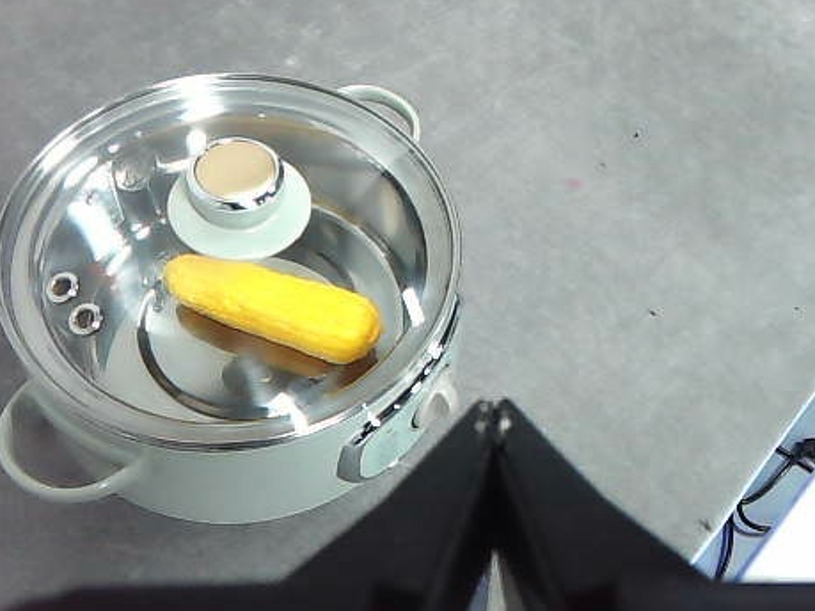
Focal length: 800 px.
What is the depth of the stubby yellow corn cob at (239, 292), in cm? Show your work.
Actual size: about 13.6 cm
Edges: (165, 268), (377, 338)
Size in pixels = sqrt((377 - 165)^2 + (338 - 268)^2) = 223 px
Depth = focal length * actual size / size in pixels = 800 * 13.6 / 223 = 48.8 cm
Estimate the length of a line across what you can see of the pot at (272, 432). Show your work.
Actual size: about 26.5 cm
Edges: (225, 75), (225, 521)
Size in pixels = 521 - 75 = 446 px
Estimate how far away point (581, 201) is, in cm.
67.4
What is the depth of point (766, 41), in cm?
82.6
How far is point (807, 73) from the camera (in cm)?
80.7
